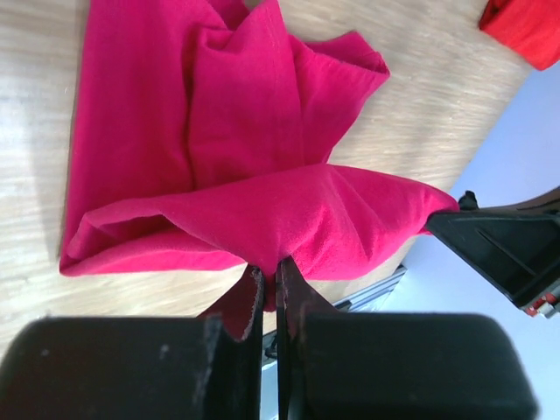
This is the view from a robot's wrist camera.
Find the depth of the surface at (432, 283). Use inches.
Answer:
31.0 inches
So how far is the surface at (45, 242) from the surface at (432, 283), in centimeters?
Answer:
76.9 centimeters
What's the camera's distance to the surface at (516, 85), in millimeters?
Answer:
539 millimeters
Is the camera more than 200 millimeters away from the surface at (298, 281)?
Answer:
no
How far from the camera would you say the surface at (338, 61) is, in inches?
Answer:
10.3 inches
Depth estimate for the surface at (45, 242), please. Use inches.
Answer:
8.9 inches
